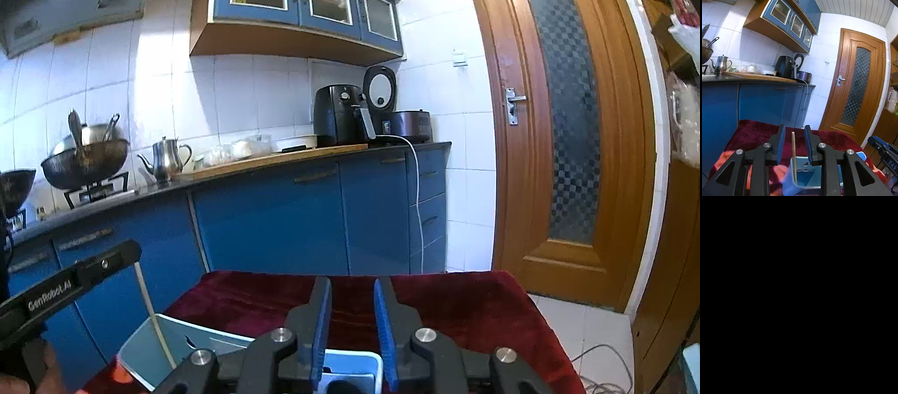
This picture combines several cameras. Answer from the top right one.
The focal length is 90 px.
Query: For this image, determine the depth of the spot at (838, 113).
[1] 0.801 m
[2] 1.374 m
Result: 2
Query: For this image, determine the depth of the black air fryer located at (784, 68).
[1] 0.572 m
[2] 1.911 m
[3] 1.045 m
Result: 3
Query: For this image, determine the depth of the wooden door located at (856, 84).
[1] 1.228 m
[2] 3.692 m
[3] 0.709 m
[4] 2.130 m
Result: 1
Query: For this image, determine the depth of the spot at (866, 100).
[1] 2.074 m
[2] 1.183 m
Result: 2
